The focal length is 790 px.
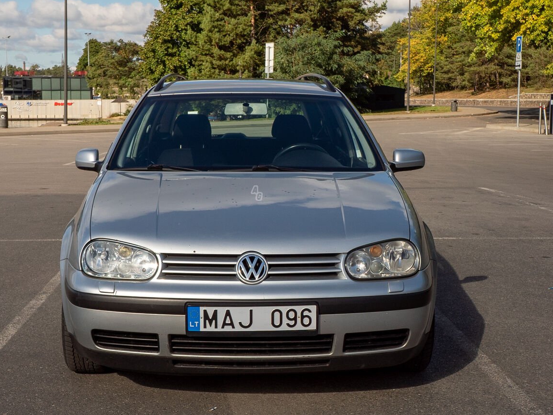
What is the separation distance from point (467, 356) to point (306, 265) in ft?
4.73

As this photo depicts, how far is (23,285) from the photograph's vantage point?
6044 mm

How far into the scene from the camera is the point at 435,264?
3.92 meters

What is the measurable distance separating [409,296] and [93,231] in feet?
4.86

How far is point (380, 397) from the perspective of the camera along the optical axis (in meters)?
3.80

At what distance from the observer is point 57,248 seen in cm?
749

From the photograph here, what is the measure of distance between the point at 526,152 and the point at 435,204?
1026 cm

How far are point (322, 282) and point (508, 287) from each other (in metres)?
3.08

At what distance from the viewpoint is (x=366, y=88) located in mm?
48713

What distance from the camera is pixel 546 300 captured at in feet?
18.7

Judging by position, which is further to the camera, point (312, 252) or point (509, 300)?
point (509, 300)

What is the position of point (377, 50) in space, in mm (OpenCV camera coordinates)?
(7054, -10942, 55188)

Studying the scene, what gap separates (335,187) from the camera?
4.14 metres

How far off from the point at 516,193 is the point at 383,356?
8816 millimetres

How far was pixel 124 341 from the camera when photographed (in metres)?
3.55

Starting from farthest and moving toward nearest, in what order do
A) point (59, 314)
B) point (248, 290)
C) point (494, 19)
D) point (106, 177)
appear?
1. point (494, 19)
2. point (59, 314)
3. point (106, 177)
4. point (248, 290)

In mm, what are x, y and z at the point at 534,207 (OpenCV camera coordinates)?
(3362, 2, 10393)

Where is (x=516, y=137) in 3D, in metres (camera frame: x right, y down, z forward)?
(7.90, -2.29, 26.21)

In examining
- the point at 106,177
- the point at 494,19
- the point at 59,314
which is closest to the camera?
the point at 106,177

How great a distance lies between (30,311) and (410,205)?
2.74 meters

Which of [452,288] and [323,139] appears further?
[452,288]

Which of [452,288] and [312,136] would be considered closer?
[312,136]

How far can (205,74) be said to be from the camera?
53.8 m
